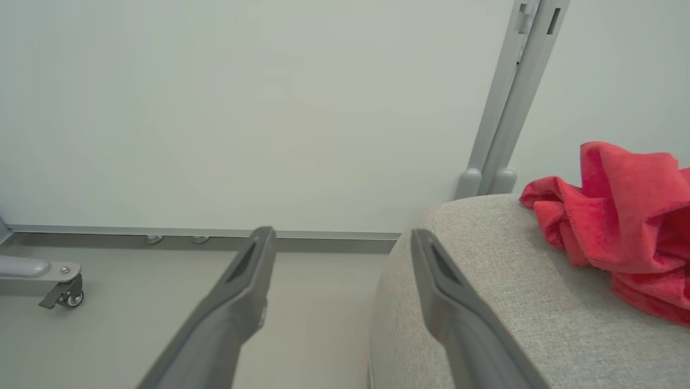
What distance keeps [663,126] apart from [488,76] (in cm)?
34.5

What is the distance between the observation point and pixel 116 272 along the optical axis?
685mm

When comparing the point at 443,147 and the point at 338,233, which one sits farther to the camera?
the point at 338,233

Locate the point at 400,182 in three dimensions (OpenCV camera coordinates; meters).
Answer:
(0.105, -0.022, 0.653)

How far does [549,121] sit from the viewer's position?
59.7cm

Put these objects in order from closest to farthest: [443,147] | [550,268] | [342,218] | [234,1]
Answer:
[550,268], [234,1], [443,147], [342,218]

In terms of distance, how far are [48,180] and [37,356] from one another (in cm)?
32.0

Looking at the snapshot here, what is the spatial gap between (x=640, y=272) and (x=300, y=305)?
53.9cm

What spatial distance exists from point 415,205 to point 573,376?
0.49 metres

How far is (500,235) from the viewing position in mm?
308

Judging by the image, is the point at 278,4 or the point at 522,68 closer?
the point at 278,4

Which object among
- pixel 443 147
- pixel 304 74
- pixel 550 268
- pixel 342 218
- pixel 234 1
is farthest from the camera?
pixel 342 218

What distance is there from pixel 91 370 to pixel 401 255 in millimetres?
542

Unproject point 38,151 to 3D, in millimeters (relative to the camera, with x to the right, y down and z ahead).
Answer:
(-558, -80, 582)

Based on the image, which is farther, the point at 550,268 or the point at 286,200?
the point at 286,200

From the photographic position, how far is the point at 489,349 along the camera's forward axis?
0.07 metres

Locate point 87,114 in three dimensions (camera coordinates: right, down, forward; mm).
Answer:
(-436, -135, 553)

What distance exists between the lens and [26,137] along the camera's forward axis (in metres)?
0.57

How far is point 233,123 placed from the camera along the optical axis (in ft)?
1.89

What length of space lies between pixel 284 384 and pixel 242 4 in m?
0.57

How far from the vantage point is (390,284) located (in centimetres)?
36.3

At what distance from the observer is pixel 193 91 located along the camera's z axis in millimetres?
543

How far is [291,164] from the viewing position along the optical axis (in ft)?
2.05
